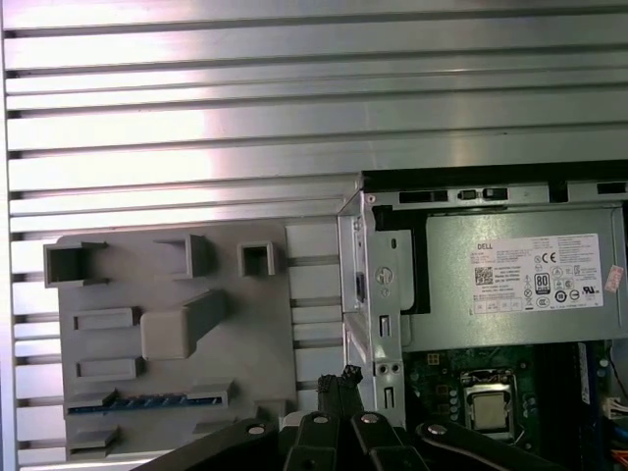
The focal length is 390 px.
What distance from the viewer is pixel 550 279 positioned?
22.2cm

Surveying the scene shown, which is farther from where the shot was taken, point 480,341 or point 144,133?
point 144,133

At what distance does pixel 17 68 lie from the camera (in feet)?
1.24

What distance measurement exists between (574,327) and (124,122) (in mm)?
406

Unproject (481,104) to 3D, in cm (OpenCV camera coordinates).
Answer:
(16.9, -13.6, 38.6)

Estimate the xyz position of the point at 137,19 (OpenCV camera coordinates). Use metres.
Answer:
(-0.173, -0.219, 0.380)

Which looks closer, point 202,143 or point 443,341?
point 443,341

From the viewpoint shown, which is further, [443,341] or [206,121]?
[206,121]

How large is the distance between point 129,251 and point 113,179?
73 mm

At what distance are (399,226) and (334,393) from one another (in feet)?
0.32

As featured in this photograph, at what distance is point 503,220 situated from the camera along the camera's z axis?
0.22 metres

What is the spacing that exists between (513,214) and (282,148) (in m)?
0.23

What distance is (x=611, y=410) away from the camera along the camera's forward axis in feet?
1.11

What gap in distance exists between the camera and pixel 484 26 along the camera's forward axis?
0.39 meters

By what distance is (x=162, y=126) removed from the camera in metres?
0.38

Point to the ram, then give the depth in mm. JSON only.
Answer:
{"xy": [147, 400], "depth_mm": 352}

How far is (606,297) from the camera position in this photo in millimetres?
222

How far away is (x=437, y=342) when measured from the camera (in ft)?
0.72

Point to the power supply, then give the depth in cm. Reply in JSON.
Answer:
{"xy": [510, 325], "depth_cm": 22.1}

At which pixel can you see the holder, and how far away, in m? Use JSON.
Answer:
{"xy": [265, 335], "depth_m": 0.369}
